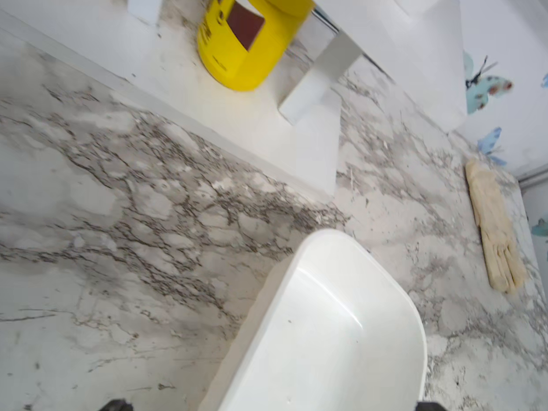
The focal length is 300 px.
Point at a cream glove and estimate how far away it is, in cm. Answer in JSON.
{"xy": [504, 267], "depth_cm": 52.7}
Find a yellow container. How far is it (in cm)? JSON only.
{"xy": [257, 11], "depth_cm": 21.9}
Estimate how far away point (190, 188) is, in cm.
25.9
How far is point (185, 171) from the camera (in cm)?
26.1
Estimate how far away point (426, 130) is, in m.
0.533
